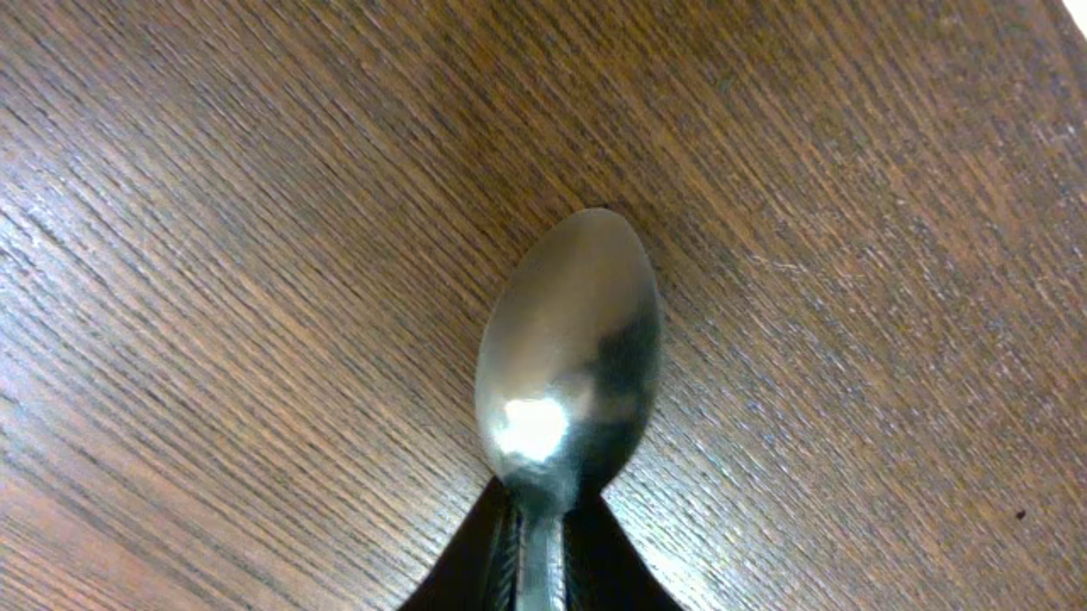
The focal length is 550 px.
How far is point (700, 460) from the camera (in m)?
0.095
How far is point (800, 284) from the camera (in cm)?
8.4
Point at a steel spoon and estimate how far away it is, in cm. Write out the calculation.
Position in the image: (571, 336)
Edge pixels: (475, 395), (644, 424)
Size in pixels = √((644 - 475)² + (424 - 395)²) = 171 px
True size ≈ 2.6 cm
Distance from the camera = focal length · true size / size in pixels = 550 · 2.6 / 171 = 8.4 cm
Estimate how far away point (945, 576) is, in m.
0.104
